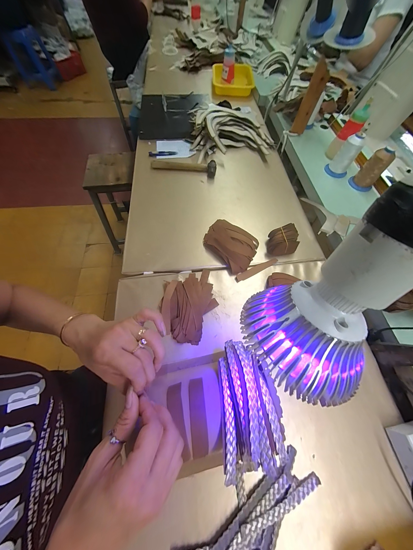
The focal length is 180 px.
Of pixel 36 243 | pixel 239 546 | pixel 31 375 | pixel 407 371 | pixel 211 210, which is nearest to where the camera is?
pixel 31 375

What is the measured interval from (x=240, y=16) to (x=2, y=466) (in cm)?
176.7

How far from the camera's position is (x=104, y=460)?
0.544 ft

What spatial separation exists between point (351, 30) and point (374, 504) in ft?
3.371

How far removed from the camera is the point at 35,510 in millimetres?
177

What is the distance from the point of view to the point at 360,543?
0.269m

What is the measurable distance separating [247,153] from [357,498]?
0.871 meters

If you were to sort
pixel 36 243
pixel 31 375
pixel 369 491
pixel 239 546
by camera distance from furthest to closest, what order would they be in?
pixel 36 243, pixel 369 491, pixel 239 546, pixel 31 375

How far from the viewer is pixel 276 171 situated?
60.2 cm

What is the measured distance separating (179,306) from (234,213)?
0.320 metres

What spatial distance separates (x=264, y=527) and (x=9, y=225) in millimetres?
1918

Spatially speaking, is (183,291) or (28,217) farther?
(28,217)

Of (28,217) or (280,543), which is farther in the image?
(28,217)

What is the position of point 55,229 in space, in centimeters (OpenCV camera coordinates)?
(-105.7, -32.1, 128.1)

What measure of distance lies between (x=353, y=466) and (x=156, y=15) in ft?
6.677

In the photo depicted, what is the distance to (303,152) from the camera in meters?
0.776

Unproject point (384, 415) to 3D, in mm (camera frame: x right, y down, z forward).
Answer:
(326, 257, 340)

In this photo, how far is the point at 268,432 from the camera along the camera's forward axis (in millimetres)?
222

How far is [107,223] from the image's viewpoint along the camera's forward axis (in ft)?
3.665

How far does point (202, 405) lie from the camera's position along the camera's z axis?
0.243 m

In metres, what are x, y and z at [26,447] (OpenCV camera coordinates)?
(-0.174, 0.167, 0.180)

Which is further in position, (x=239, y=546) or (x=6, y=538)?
(x=239, y=546)

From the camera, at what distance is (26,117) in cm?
163.2
